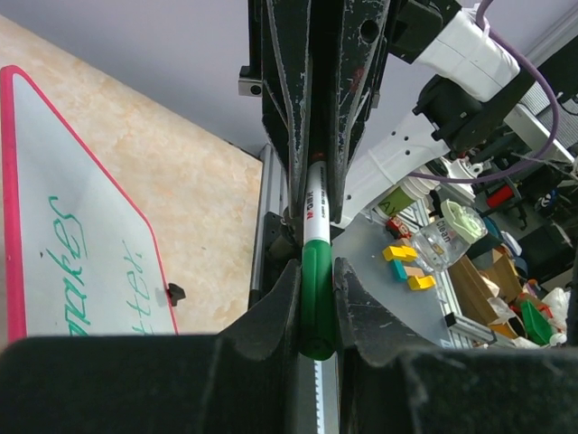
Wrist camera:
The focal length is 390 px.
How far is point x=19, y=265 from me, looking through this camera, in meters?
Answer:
0.219
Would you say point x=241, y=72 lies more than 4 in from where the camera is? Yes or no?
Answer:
yes
